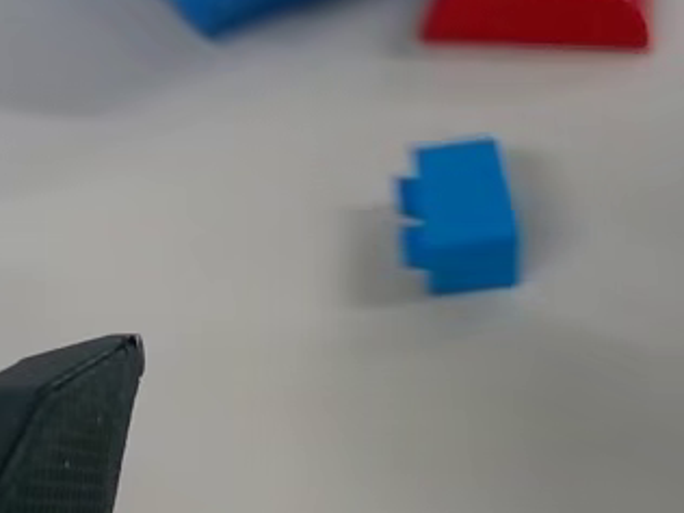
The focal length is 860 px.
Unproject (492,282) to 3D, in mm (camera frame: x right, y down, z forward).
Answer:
(32, 6, 178)

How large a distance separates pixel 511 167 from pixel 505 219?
0.103 ft

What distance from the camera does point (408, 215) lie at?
7.50 inches

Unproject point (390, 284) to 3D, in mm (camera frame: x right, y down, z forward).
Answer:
(11, 6, 184)

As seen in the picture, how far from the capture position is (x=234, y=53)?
0.859ft

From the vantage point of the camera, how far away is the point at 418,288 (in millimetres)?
182

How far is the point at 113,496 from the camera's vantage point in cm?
9.0

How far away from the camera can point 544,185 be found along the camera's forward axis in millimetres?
198

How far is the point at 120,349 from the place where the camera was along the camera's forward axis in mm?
96

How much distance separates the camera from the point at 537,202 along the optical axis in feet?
0.637

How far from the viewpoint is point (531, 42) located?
0.789ft

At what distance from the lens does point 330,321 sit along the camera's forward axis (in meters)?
0.179

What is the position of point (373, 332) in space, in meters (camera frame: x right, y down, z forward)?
(0.006, 0.016, 0.175)
